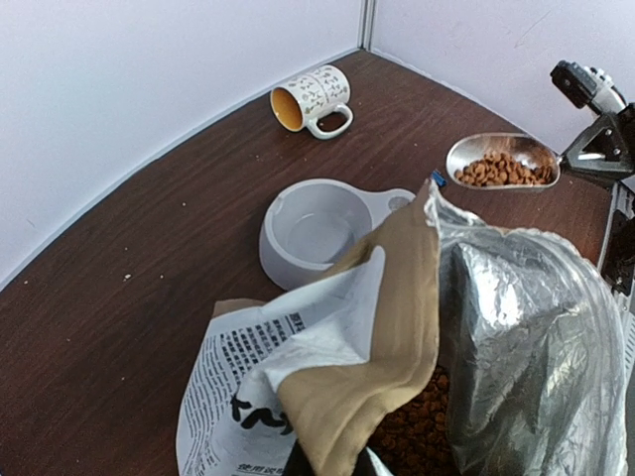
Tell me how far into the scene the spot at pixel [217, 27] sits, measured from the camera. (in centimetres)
about 48.1 cm
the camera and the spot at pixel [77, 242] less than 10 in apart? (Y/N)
N
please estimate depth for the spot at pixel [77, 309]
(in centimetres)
about 37.5 cm
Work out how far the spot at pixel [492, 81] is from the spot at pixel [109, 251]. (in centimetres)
about 83.3 cm
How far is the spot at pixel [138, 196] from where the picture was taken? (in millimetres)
about 483 mm
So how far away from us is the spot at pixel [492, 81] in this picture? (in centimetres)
about 63.9 cm
